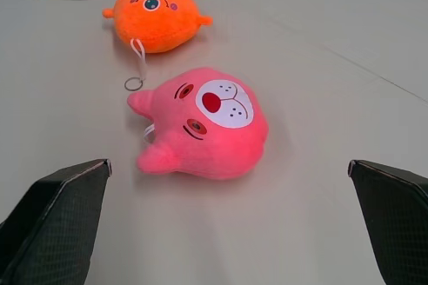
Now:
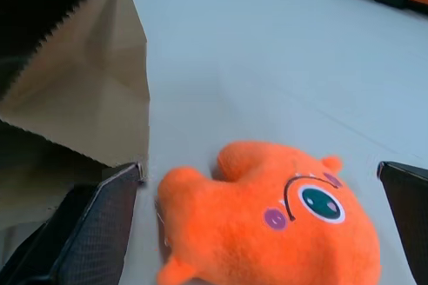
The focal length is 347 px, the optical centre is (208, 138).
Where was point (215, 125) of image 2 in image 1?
hidden
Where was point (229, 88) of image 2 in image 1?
hidden
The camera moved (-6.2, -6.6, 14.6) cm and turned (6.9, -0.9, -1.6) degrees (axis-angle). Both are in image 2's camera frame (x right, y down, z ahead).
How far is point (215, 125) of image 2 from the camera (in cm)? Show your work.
Same point in image 1: hidden, so can't triangulate
Estimated depth: about 24.5 cm
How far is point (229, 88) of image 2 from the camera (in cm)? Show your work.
Same point in image 1: hidden, so can't triangulate
Estimated depth: about 28.1 cm
